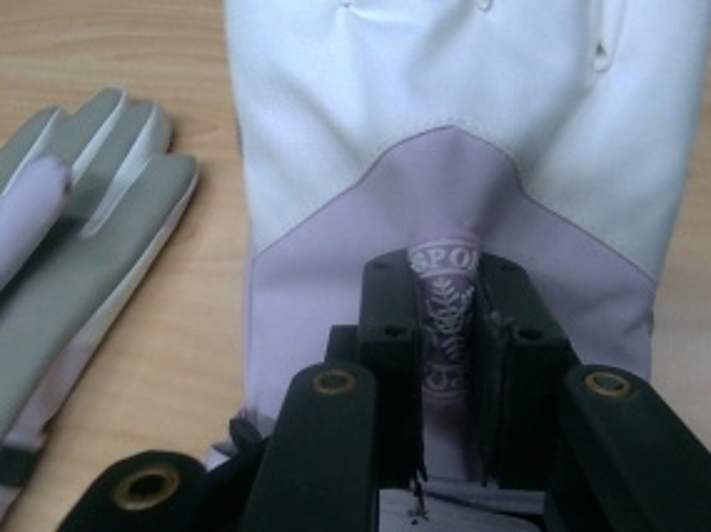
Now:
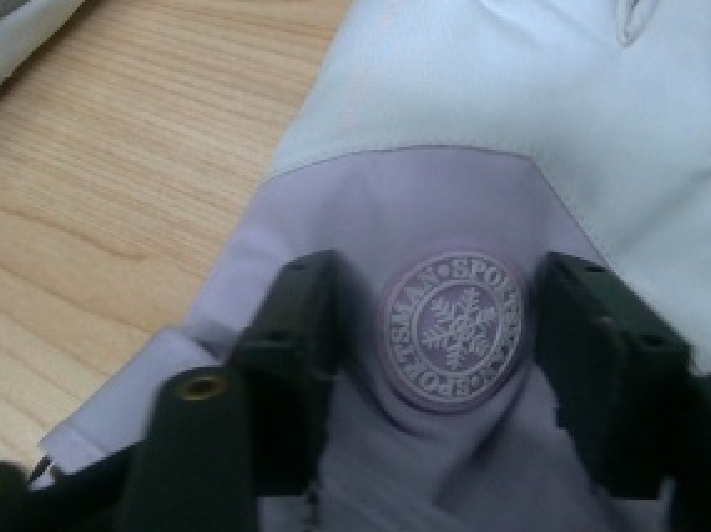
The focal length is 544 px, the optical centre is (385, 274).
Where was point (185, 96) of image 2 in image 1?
[214, 333]
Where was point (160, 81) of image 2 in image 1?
[196, 324]
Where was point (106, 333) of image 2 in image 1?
hidden
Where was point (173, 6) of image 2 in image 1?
[196, 268]
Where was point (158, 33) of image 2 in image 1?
[189, 290]
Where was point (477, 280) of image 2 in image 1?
moved
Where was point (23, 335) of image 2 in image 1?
hidden
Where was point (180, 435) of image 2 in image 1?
on the gripper
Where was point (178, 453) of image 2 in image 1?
on the gripper
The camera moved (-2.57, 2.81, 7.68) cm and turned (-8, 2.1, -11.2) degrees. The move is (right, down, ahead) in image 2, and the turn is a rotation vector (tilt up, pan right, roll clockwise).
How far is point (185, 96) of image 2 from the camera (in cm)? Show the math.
In image 1: (214, 333)
Lens distortion: small
With the camera's turn undone = (214, 333) rotated by (8, -2.1, 11.2) degrees = (191, 221)
Parallax in y = 221 - 96 = 125 px
Pixels from centre = 221 - 274 = -53 px
Depth = (focal length * move down - pixels from centre * move ahead) / parallax = (544 * 2.81 - (-53) * 7.68) / 125 = (1528.64 - (-407.04)) / 125 = 1935.68 / 125 = 15.5 cm
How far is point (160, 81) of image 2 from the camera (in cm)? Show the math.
In image 1: (196, 324)
Lens distortion: small
With the camera's turn undone = (196, 324) rotated by (8, -2.1, 11.2) degrees = (174, 208)
Parallax in y = 208 - 81 = 127 px
Pixels from centre = 208 - 274 = -66 px
Depth = (focal length * move down - pixels from centre * move ahead) / parallax = (544 * 2.81 - (-66) * 7.68) / 127 = (1528.64 - (-506.88)) / 127 = 2035.52 / 127 = 16.0 cm
